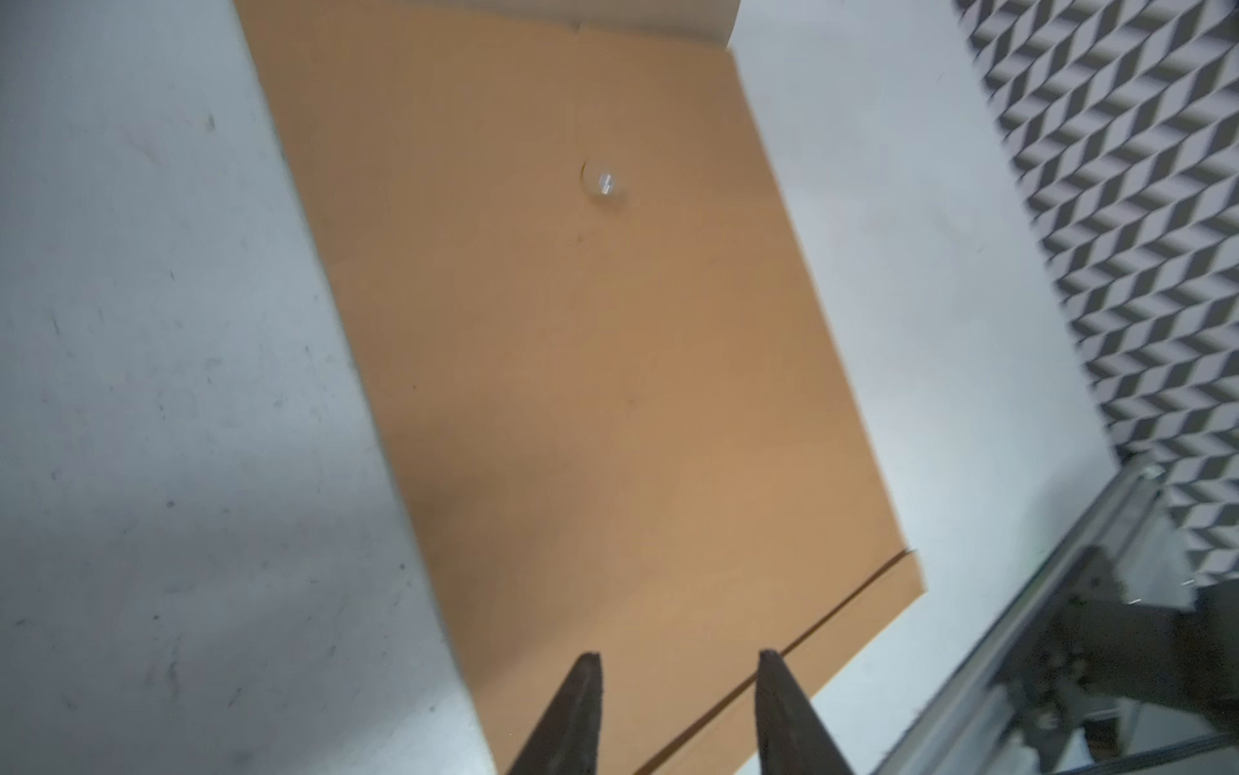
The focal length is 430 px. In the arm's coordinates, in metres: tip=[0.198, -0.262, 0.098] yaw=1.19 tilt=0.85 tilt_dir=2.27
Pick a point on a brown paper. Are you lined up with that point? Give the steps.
Brown paper: at (600, 367)
Going straight down, the gripper lands at: (543, 599)
Offset right in the image ≈ 0.021 m
Offset up in the image ≈ 0.092 m
Image right, in the arm's axes = (cos(yaw), sin(yaw)) = (cos(1.19), sin(1.19)) = (0.372, 0.928)
Image up, in the arm's axes = (-sin(yaw), cos(yaw)) = (-0.928, 0.372)
Move = offset right · image right + offset up · image up = 0.021 · (0.372, 0.928) + 0.092 · (-0.928, 0.372) = (-0.078, 0.054) m
New position = tip + move = (0.198, -0.262) + (-0.078, 0.054) = (0.120, -0.208) m
Length of the move = √((-0.078)² + 0.054²) = 0.095 m
Lined up (within 0.02 m)? 0.095 ≥ 0.02, so no
